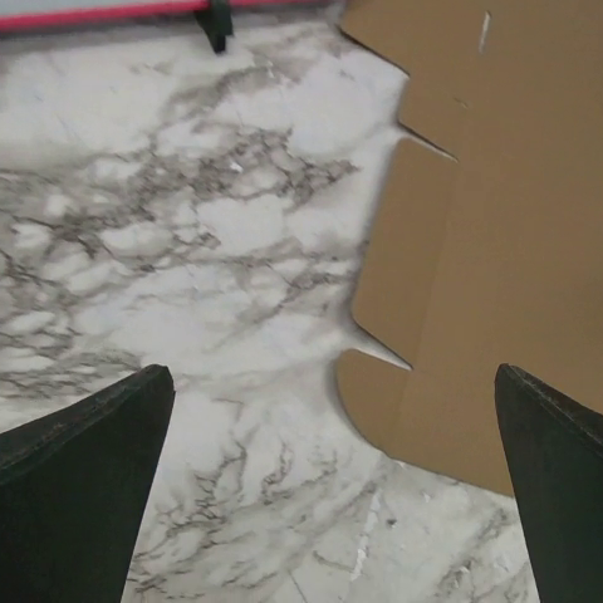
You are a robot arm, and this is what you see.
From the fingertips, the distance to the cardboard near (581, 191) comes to 407 millimeters.
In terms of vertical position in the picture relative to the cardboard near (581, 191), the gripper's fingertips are further down.
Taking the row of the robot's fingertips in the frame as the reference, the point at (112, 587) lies below it.
